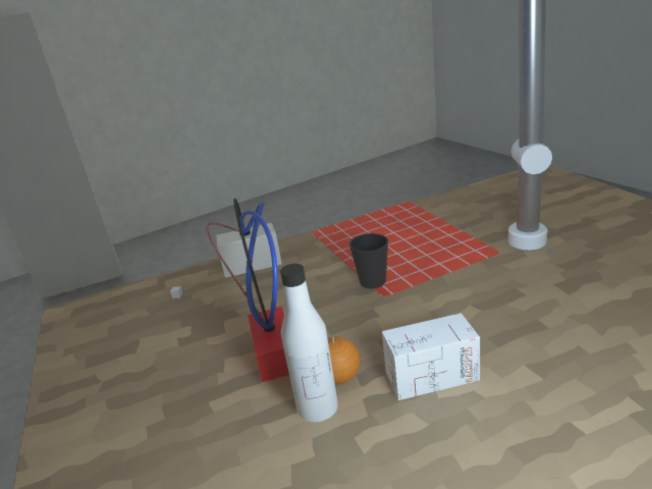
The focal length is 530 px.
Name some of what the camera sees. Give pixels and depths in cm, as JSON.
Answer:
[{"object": "cup", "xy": [370, 261], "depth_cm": 99.3}, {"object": "box", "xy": [431, 356], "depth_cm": 73.9}, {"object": "bottle", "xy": [307, 349], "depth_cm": 69.1}]

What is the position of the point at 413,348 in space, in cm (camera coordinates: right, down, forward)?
(12.0, 14.4, 73.7)

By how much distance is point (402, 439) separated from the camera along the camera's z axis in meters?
0.701

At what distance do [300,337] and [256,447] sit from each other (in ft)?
0.560

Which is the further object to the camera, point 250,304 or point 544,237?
point 544,237

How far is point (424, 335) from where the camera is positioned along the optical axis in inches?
29.90

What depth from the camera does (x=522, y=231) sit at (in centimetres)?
108.4

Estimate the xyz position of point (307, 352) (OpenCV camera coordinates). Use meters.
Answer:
(-0.024, 0.141, 0.693)

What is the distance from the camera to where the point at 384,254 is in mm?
999

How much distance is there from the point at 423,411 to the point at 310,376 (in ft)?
0.551

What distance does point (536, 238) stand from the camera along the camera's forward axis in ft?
3.496

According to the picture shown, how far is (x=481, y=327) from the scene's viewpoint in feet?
2.903

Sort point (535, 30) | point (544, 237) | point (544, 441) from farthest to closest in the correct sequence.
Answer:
point (544, 237), point (535, 30), point (544, 441)

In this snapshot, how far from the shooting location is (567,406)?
71.3 centimetres

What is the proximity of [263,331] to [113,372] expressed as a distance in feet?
0.905

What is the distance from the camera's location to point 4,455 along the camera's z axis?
1979mm

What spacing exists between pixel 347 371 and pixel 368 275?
0.890ft

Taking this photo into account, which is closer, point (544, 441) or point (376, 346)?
point (544, 441)
